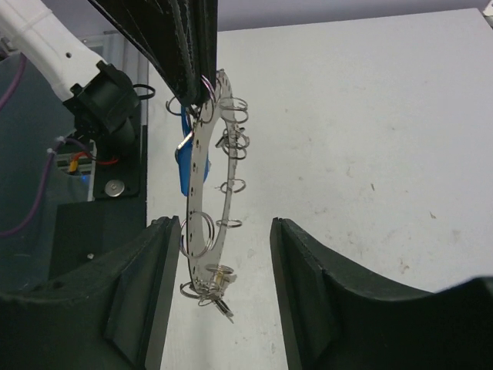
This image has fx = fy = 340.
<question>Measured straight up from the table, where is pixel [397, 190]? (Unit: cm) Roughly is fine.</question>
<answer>0 centimeters</answer>
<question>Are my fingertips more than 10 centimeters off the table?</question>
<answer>Yes</answer>
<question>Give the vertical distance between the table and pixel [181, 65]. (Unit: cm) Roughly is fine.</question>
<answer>36 centimeters</answer>
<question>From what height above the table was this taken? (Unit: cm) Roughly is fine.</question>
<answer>46 centimeters</answer>
